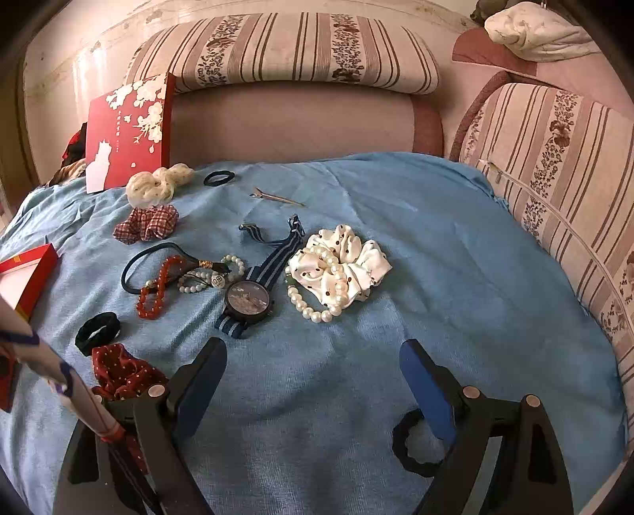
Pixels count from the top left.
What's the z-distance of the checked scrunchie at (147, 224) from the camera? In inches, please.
Roughly 8.6 in.
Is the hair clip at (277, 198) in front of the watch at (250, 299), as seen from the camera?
No
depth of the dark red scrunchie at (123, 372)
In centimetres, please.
11.5 cm, roughly.
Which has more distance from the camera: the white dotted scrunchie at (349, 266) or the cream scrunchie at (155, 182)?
The cream scrunchie is deeper.
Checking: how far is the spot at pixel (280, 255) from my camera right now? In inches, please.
It's roughly 9.3 in from the lens.
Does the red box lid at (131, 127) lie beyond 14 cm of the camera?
Yes
